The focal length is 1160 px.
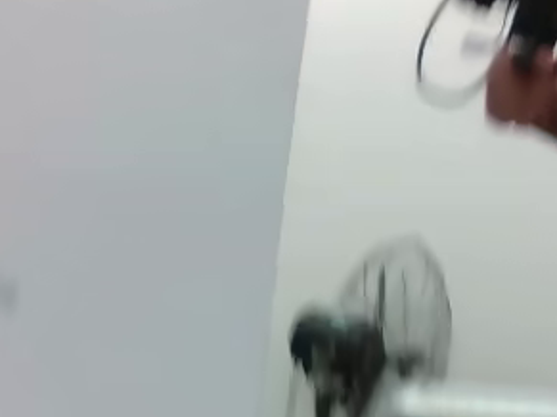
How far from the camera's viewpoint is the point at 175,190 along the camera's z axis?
0.830 m

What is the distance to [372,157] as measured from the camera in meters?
1.627

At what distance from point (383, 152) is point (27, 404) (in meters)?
0.893

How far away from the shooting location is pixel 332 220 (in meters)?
1.626

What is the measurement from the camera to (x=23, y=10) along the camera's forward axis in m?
0.834

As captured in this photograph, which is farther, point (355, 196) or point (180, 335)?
point (355, 196)

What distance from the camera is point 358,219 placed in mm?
1625

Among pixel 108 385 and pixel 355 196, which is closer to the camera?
pixel 108 385

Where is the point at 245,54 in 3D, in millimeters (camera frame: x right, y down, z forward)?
(-23, -108, 828)

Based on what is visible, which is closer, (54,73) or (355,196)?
(54,73)

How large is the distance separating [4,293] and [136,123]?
155 millimetres

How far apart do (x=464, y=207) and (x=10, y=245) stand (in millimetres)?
908

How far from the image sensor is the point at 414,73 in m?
1.639

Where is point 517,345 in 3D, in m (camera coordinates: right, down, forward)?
(0.327, 0.189, 1.613)

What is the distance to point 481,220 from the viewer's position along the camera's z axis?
1619 mm

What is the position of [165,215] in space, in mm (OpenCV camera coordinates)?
(-80, 5, 829)

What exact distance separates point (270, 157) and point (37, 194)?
0.169m

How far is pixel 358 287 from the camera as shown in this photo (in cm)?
162.6

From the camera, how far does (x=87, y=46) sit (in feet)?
2.730

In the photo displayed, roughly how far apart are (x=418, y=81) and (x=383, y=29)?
0.279 feet

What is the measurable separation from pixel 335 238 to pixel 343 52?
0.838 feet
